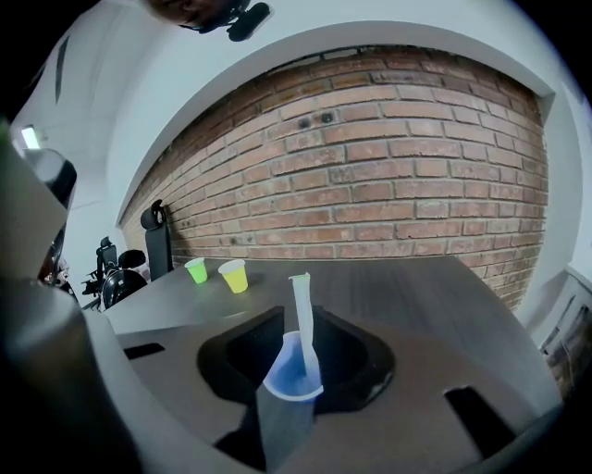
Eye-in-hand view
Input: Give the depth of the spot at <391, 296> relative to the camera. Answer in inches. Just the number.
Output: 9.4
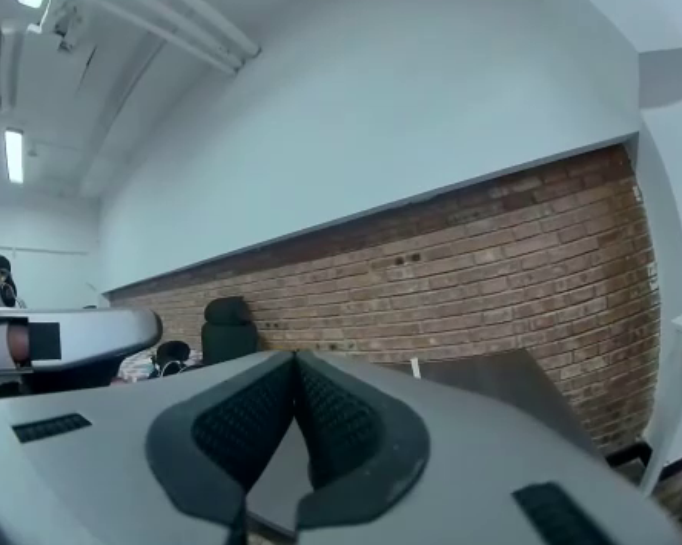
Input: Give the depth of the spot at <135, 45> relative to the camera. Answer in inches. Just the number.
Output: 32.6
